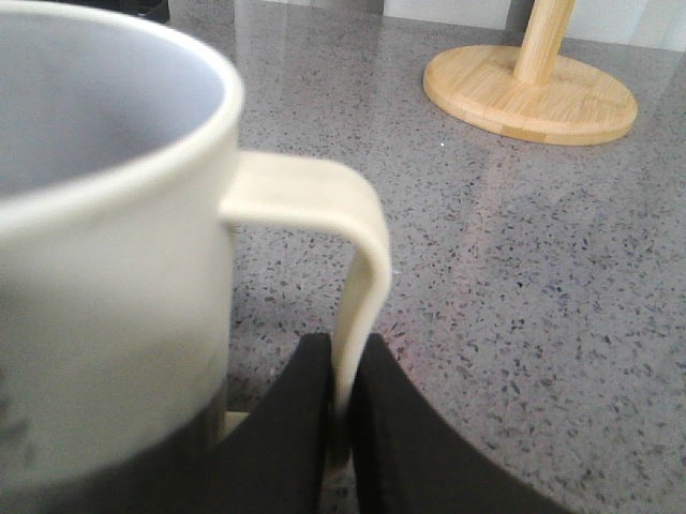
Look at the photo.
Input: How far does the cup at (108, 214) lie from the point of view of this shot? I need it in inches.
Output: ~2.4 inches
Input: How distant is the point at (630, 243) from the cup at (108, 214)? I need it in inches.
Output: ~8.8 inches
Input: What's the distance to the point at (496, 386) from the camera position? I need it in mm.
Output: ~162 millimetres
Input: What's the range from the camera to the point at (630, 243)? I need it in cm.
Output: ~22.7 centimetres
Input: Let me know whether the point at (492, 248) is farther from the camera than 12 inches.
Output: no
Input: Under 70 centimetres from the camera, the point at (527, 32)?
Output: yes
